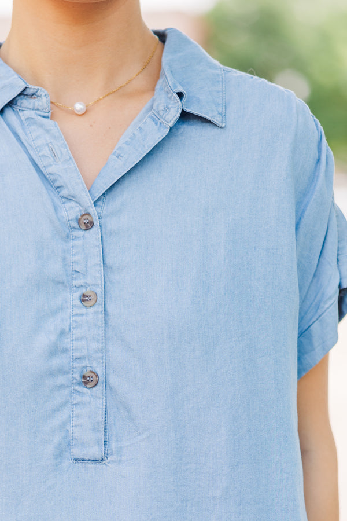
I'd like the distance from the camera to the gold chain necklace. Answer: About 68.0 cm.
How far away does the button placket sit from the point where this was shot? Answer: About 61.7 cm.
